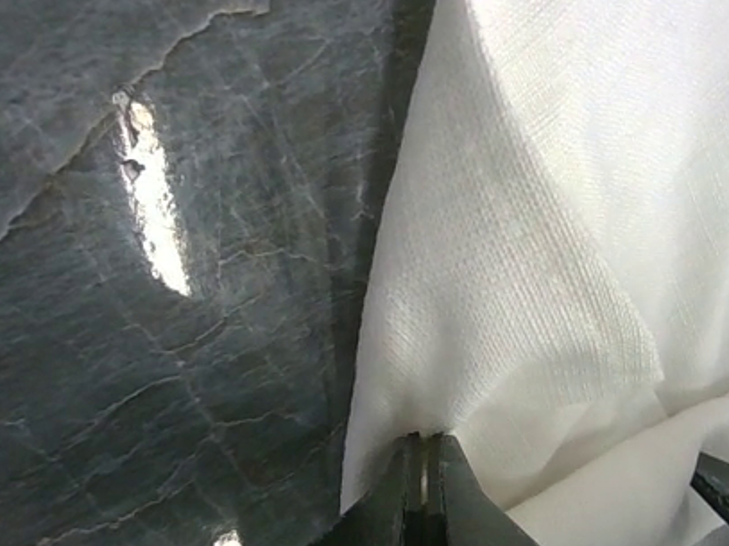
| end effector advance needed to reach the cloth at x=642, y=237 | 60 mm |
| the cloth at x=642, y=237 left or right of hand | Right |
